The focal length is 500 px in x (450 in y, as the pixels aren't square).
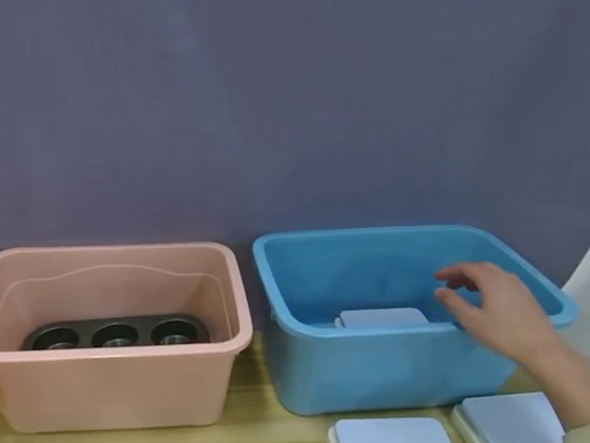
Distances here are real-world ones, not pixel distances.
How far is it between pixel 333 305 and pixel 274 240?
0.165 meters

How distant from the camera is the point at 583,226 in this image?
2.442 ft

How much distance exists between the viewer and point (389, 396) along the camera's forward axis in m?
0.653

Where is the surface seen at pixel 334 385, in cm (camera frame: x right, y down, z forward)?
(4.8, 22.3, 61.7)

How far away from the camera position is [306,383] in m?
0.604

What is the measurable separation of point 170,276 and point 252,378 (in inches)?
7.59

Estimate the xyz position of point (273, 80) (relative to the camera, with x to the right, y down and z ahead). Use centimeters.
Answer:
(-2.5, -16.3, 55.7)

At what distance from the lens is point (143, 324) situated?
672 mm

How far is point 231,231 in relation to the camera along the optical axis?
25.95 inches

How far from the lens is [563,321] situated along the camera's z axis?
0.595 meters

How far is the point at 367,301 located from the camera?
782 mm

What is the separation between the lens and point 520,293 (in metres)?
0.525

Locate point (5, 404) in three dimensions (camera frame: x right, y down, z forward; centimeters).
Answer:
(-32.3, 22.8, 49.6)

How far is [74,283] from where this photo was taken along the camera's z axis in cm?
63.0

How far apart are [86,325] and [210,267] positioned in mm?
204

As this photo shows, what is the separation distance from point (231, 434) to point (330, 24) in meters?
0.512
